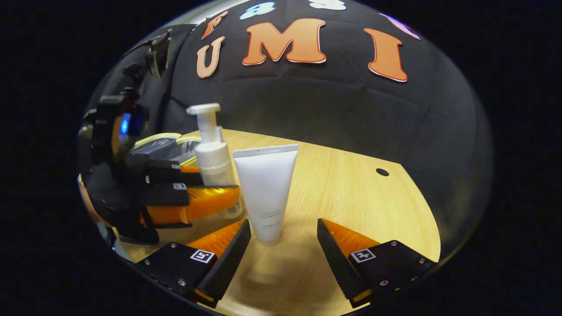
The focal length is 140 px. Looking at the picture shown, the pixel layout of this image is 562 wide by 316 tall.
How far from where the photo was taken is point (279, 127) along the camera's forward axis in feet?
2.089

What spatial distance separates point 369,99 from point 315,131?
274mm

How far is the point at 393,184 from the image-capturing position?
344 mm

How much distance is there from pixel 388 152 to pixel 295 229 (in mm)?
550

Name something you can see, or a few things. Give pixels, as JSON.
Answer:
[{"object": "white tube", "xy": [265, 188]}, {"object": "suitcase", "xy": [162, 142]}]

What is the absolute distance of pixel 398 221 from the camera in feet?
0.729

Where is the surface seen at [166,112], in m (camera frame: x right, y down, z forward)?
(-0.813, -0.483, 0.710)

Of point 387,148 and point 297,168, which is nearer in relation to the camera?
point 297,168

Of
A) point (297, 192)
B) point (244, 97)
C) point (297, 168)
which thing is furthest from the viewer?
point (244, 97)

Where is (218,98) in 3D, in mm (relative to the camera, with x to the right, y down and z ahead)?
(-326, -445, 632)

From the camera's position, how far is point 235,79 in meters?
0.528

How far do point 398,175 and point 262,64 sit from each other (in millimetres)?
721

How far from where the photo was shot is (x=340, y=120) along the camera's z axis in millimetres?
500

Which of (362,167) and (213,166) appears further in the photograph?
(362,167)

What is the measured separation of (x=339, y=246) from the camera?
0.090 meters

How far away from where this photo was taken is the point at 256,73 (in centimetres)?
47.8

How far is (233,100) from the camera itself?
61.6 cm

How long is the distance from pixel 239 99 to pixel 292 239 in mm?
685
